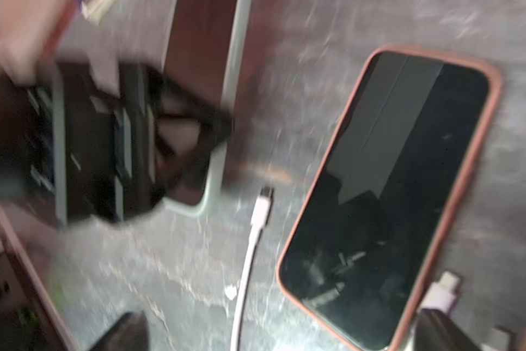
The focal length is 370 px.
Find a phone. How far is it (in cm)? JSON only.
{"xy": [378, 211], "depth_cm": 19.5}
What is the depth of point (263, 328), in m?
0.216
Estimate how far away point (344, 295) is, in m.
0.191
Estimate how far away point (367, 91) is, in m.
0.221
